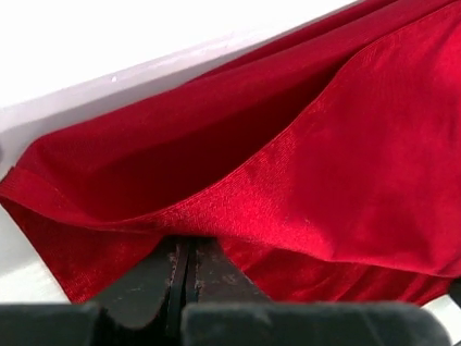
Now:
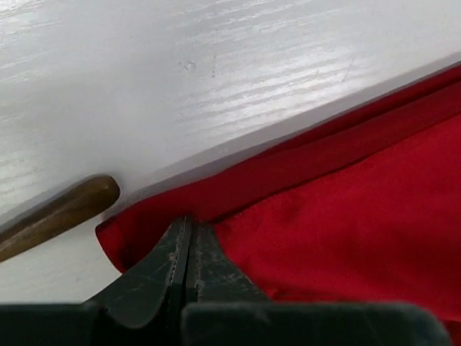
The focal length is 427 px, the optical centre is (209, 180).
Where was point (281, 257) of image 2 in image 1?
[192, 206]
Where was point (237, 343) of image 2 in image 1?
on the gripper
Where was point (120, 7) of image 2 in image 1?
out of view
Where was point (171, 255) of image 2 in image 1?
on the gripper
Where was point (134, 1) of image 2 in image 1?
out of view
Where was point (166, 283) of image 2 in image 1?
on the gripper
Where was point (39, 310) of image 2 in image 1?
on the gripper
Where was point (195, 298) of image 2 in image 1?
on the gripper
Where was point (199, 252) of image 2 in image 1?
on the gripper
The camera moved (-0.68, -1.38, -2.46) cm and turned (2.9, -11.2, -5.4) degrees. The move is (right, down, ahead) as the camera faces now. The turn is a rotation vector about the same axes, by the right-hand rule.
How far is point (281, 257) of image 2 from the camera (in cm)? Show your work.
Same point in image 1: (192, 206)
Lens distortion: small
Without the rotation = (192, 206) rotated by (-2.9, 11.2, 5.4) degrees = (273, 230)
Parallax in y = 230 - 257 = -27 px
Pixels from centre = 230 - 180 = 50 px
Depth = (focal length * move down - pixels from centre * move ahead) / parallax = (427 * (-1.38) - 50 * (-2.46)) / (-27) = (-589.26 - (-123)) / (-27) = -466.26 / (-27) = 17.3 cm
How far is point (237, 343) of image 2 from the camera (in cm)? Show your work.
Same point in image 1: it moves with the camera, so can't triangulate
Estimated depth ≈ 3.2 cm
